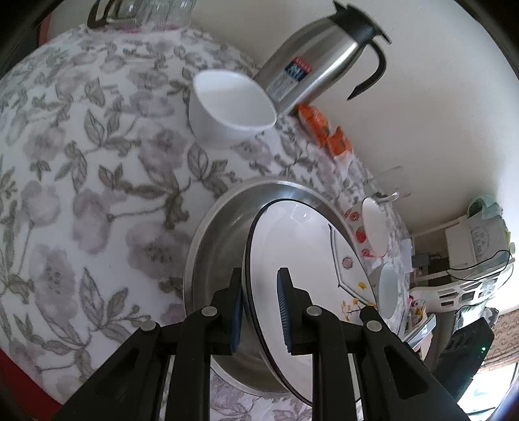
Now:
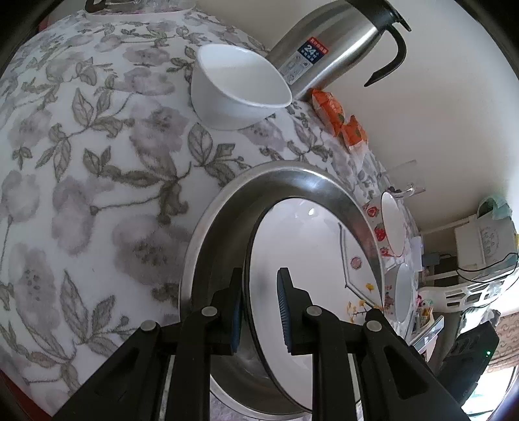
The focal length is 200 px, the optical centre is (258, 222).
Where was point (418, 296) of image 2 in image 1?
[410, 296]
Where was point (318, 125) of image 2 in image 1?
[304, 138]
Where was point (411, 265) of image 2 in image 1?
[401, 266]
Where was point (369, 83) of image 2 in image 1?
[351, 97]
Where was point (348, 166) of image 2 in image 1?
[333, 175]
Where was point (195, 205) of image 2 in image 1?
[195, 214]
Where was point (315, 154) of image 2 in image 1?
[300, 166]
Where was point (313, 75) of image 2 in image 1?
[299, 92]
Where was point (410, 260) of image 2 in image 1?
[399, 261]
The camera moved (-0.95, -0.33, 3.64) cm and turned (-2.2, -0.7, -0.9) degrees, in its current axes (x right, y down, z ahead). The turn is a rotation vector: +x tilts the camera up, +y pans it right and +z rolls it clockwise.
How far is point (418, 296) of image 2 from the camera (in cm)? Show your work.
Match in image 1: (410, 296)
Lens distortion: too large to triangulate
Estimated depth ≈ 47.8 cm
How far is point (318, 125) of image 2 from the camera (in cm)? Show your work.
Match in image 1: (304, 138)
Lens distortion: too large to triangulate
Estimated depth ≈ 32.1 cm
